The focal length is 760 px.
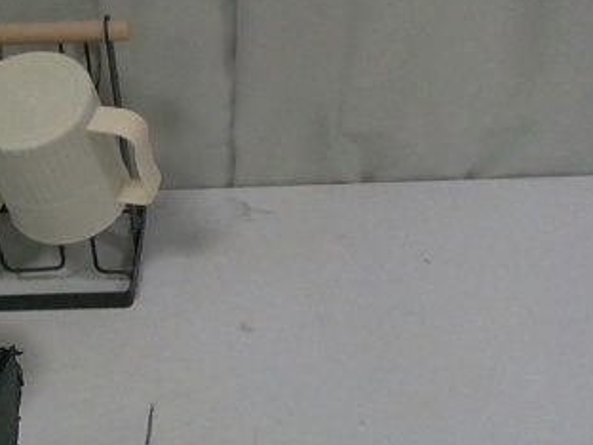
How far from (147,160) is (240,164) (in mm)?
175

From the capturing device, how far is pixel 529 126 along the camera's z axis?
0.611 m

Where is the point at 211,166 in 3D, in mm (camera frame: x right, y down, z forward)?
(-69, -46, 608)

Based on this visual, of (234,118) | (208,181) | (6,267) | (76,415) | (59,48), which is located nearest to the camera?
(76,415)

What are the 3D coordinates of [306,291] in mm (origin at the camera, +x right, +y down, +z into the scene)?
(6, 47, 521)

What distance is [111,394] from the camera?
437mm

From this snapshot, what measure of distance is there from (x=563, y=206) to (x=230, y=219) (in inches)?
10.41

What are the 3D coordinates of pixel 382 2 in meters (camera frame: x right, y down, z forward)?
(0.059, -0.153, 0.525)

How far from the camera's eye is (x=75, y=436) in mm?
410

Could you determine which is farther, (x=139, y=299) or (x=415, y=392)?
(x=139, y=299)

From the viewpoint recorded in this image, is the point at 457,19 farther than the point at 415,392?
Yes

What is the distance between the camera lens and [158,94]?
55.5 cm

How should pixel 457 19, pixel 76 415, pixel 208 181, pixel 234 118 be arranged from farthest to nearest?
1. pixel 208 181
2. pixel 234 118
3. pixel 457 19
4. pixel 76 415

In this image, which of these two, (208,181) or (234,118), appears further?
(208,181)

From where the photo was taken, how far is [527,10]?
0.541m

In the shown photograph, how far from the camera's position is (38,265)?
517mm

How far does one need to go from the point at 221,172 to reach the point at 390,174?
141 millimetres

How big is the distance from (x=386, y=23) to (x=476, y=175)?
0.172m

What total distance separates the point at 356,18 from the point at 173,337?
9.94 inches

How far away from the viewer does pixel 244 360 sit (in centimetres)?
46.3

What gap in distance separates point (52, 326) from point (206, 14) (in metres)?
0.236

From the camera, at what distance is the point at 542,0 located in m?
0.537

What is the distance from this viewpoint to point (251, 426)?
421mm
